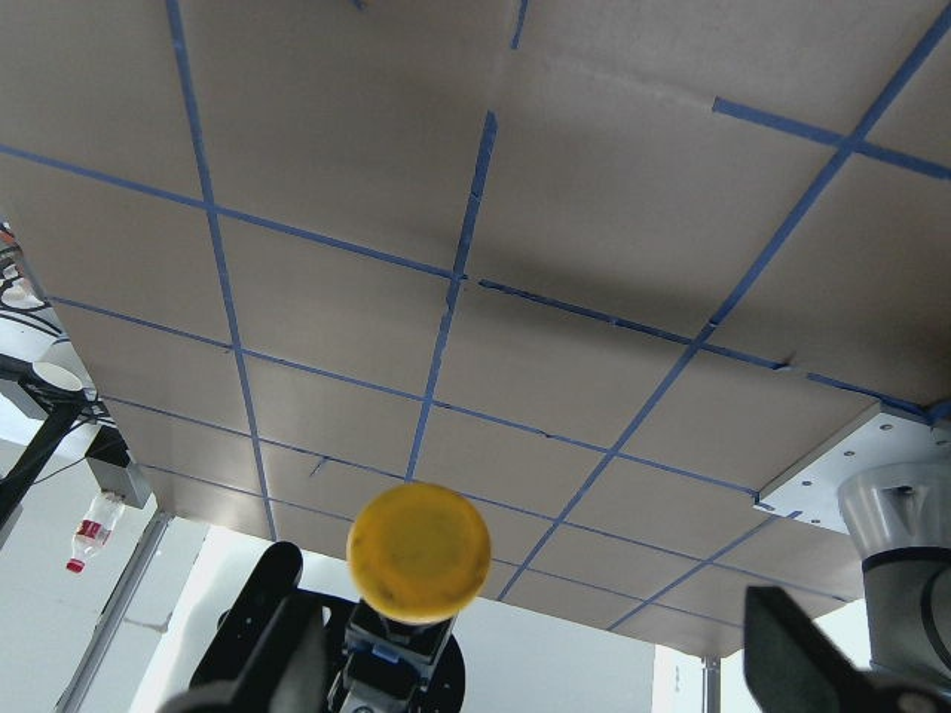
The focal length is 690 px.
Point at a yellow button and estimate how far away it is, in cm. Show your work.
Pixel: (418, 542)
Opposite edges: (368, 603), (468, 503)
Size in pixels = sqrt((468 - 368)^2 + (603 - 503)^2) = 141 px
True size: about 3.6 cm
Distance = focal length * true size / size in pixels = 690 * 3.6 / 141 = 17.6 cm
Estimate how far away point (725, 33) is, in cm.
42.6
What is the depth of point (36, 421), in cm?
128.1
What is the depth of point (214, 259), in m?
0.713
